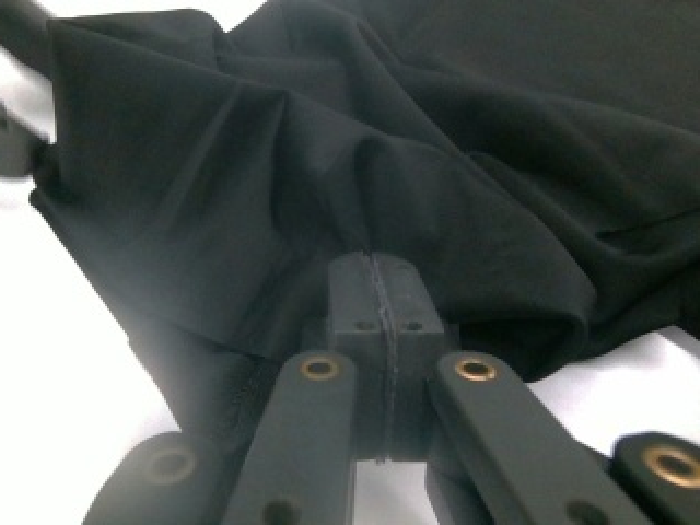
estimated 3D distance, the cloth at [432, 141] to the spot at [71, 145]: 10.0 cm
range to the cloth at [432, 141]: 13.5 cm
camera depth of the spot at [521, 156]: 13.5 cm
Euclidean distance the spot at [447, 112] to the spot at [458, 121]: 0.5 cm
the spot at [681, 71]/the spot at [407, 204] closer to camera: the spot at [407, 204]
